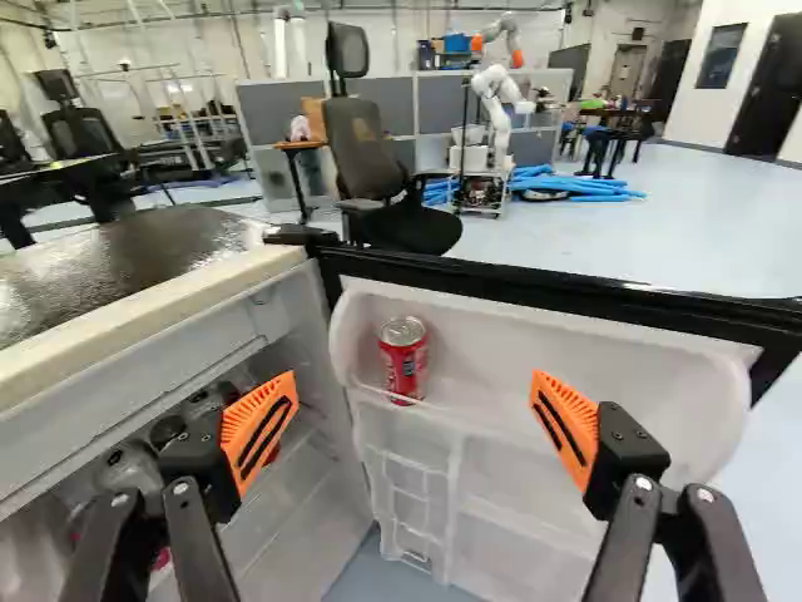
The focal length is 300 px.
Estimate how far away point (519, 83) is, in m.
2.905
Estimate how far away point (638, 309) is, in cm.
25.2
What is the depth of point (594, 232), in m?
2.497
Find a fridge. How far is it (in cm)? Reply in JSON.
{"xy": [460, 479], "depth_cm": 41.8}
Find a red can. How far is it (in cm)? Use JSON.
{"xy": [402, 335], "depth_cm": 33.4}
